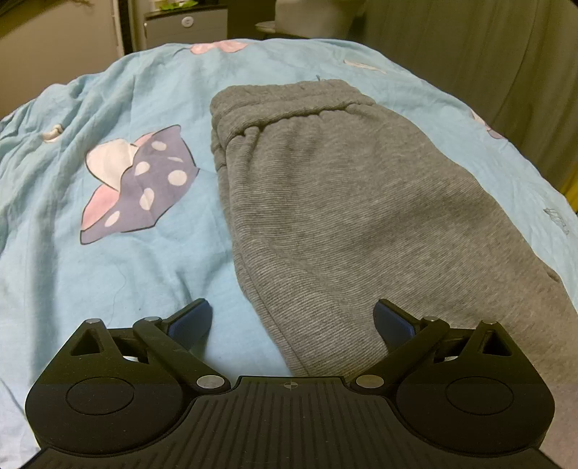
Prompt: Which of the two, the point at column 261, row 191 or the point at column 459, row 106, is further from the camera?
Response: the point at column 459, row 106

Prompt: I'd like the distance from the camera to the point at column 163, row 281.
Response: 14.4 centimetres

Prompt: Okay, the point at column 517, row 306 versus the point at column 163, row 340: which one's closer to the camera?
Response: the point at column 163, row 340

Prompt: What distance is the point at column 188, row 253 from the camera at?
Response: 15.6 centimetres

